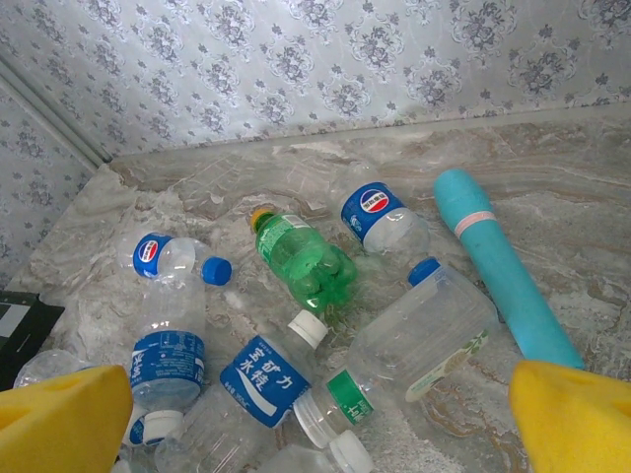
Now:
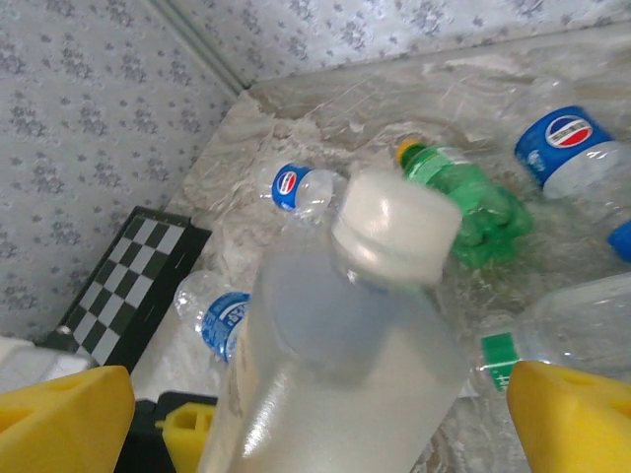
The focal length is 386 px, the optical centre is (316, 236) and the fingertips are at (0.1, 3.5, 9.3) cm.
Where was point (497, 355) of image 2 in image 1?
[342, 392]
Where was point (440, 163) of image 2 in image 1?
[284, 227]
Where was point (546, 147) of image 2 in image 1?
[361, 212]
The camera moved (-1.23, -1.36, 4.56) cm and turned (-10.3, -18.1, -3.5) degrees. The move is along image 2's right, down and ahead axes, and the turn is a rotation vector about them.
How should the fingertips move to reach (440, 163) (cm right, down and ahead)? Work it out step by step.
Match in image 1: (284, 227)
Lens distortion: small
Corrected for the turn = (284, 227) rotated by (10.3, 18.1, 3.5) degrees = (411, 157)
Disparity in x = 411 - 440 = -29 px
Pixels from centre = 411 - 316 = 95 px
Depth = (focal length * move right - pixels from centre * move ahead) / disparity = (386 * (-1.23) - 95 * 4.56) / (-29) = (-474.78 - 433.2) / (-29) = -907.98 / (-29) = 31.3 cm
Right of the camera = (x - centre x) * depth / focal length = (440 - 316) * 31.3 / 386 = 10.1 cm
Down from the camera = (y - centre y) * depth / focal length = (163 - 236) * 31.3 / 386 = -5.9 cm
From the fingertips = (right, down, depth) - fingertips = (10.1, -5.9, 31.3) - (0.1, 3.5, 9.3) = (10.0, -9.4, 22.0) cm
Is that point where the fingertips would close? no
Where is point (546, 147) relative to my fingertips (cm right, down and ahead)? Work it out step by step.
Match in image 1: (361, 212)
Lens distortion: too large to triangulate
Estimated depth ≈ 27.7 cm
Right of the camera ≈ 16.7 cm
Down from the camera ≈ -6.5 cm
From the fingertips = (right, down, depth) - fingertips = (16.7, -6.5, 27.7) - (0.1, 3.5, 9.3) = (16.6, -10.0, 18.4) cm
Is that point where the fingertips would close? no
